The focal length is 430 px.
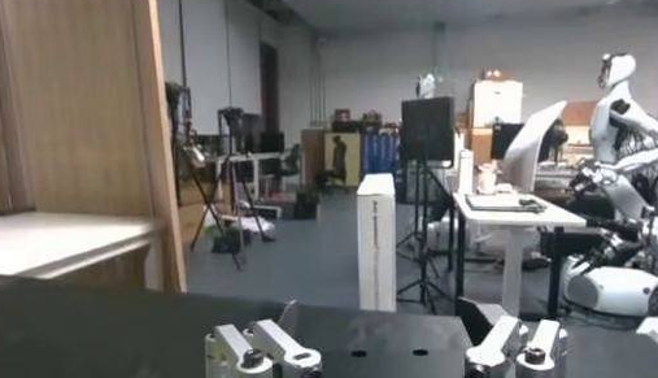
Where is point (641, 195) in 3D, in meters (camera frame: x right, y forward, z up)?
(1.963, 2.531, -0.038)

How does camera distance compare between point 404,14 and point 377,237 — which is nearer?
point 377,237

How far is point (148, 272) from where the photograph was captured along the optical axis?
1.399 meters

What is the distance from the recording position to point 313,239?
14.399ft

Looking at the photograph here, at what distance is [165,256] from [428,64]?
7319 mm

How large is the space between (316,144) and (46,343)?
292.20 inches

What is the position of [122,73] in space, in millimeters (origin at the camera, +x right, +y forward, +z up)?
(-762, 1657, 427)

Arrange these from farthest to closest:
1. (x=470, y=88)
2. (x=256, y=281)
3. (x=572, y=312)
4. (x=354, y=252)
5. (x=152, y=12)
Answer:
(x=470, y=88) > (x=354, y=252) > (x=256, y=281) > (x=572, y=312) > (x=152, y=12)

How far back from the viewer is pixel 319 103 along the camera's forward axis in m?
8.255

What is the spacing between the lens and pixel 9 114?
2.035m

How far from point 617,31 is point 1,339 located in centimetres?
916.3

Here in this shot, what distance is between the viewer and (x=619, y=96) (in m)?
2.369

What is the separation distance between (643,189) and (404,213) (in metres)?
3.275

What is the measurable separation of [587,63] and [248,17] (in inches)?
238.41

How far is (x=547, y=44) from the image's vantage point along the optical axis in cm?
747.5

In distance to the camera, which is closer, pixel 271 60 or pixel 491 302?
pixel 491 302

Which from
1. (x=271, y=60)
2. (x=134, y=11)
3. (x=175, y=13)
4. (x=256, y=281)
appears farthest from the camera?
(x=271, y=60)

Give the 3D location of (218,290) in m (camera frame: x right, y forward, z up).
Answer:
(-0.766, 3.016, -0.709)

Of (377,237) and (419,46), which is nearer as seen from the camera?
(377,237)

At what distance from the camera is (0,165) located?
2117 mm

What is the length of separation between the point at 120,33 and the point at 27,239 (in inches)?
33.16

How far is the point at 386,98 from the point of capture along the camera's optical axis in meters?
8.012

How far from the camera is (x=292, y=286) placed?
3068 mm
